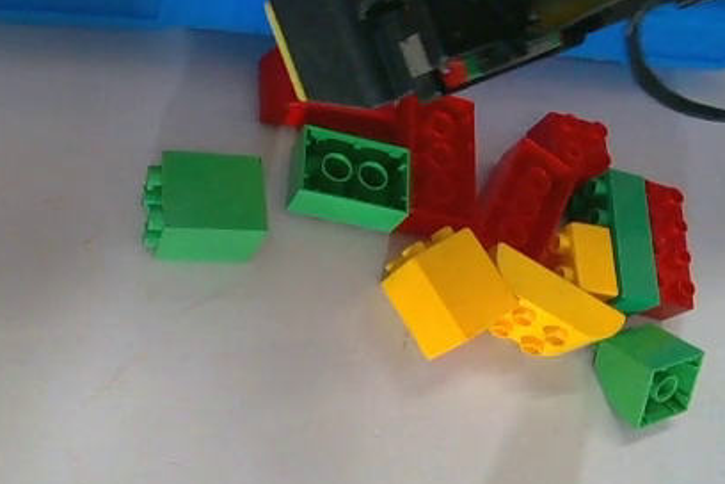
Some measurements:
Do you know how wide the green brick near (349, 178) is, in cm?

Around 5.0 cm, I'd say.

How wide is the green lego near (207, 205) from the gripper's point of view, in cm?

It's about 4.4 cm across.

Could you tell me whether the yellow lego near (446, 290) would fit into a gap 8.3 cm wide? (yes/no)

Yes

Which one is farther, camera-wise: the green lego near (207, 205) or the green brick near (349, 178)?

The green brick lies farther out.

